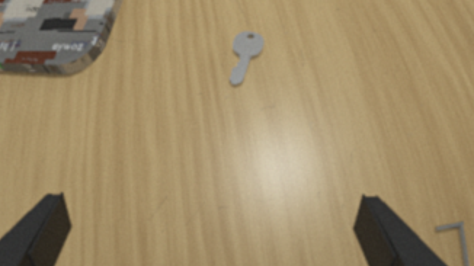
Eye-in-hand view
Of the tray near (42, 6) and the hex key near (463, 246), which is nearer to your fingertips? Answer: hex key
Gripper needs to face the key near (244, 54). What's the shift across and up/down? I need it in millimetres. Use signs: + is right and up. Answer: 19, 12
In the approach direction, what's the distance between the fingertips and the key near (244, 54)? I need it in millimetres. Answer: 131
